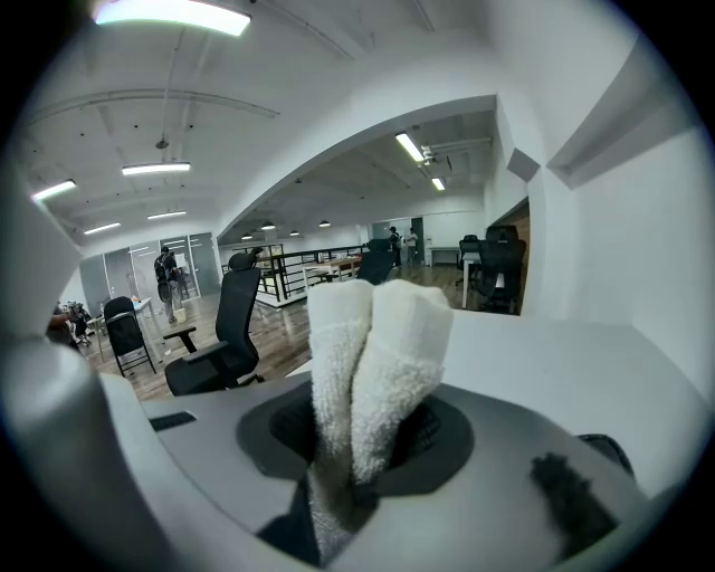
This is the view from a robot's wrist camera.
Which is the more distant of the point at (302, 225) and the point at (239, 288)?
the point at (302, 225)
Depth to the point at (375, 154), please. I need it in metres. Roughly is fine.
3.6 m
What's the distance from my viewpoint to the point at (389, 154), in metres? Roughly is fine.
3.6 m
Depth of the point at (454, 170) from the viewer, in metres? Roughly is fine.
4.0 m
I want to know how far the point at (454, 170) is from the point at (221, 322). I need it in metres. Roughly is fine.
6.1 m
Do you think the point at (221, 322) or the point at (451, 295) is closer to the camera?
the point at (221, 322)
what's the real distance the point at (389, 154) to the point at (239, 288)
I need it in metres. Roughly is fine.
4.6 m
